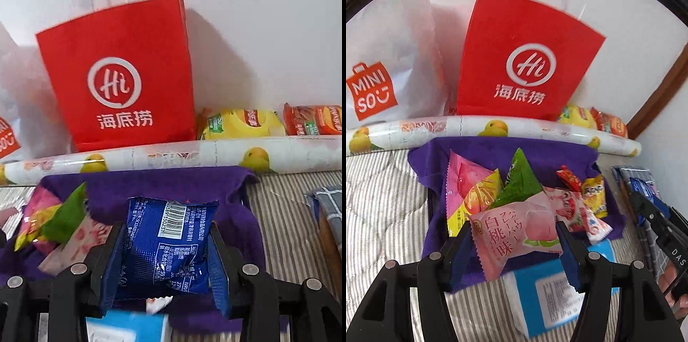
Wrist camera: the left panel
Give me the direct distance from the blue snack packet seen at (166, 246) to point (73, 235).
14.0 centimetres.
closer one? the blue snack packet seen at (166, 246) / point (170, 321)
The blue snack packet seen at (166, 246).
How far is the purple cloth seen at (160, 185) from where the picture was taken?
32.4 centimetres.
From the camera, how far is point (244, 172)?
28.4 centimetres.
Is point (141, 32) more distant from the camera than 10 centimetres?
Yes.
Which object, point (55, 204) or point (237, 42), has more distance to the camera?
Point (237, 42).
